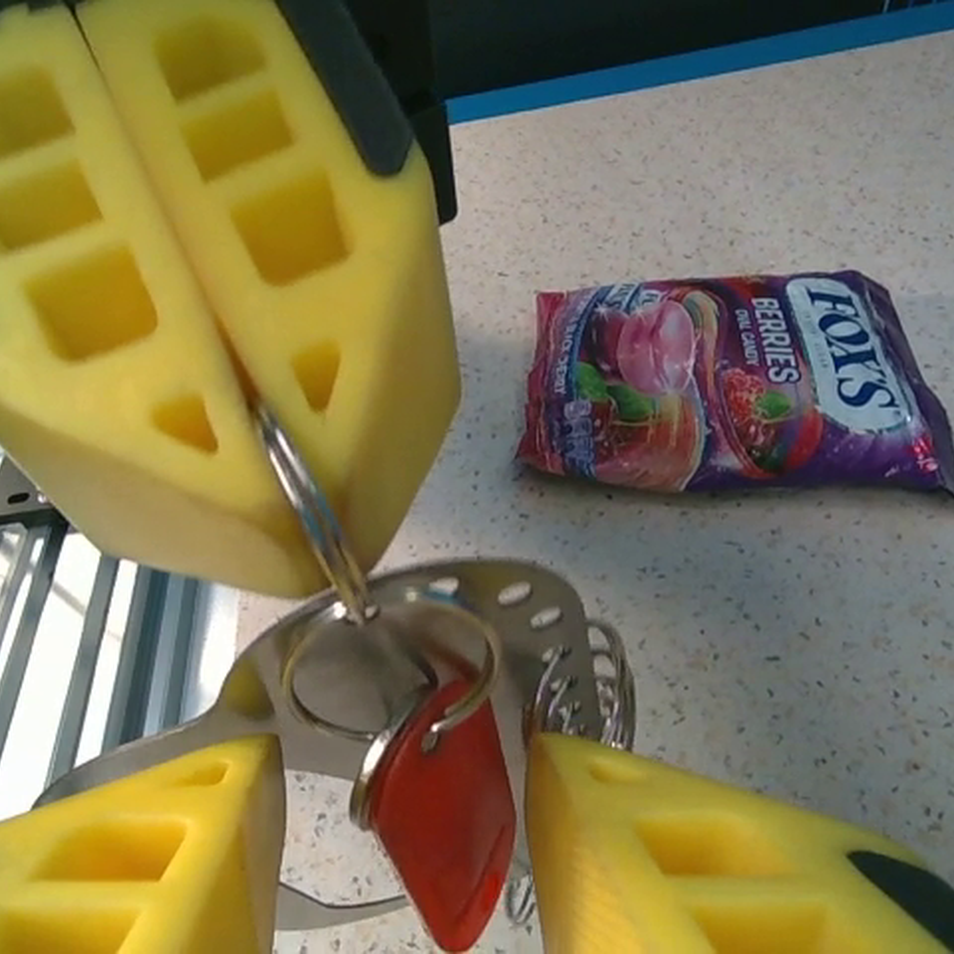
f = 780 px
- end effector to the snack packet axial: 0.22 meters
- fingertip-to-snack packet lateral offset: right by 0.14 meters
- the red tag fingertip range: 0.01 meters
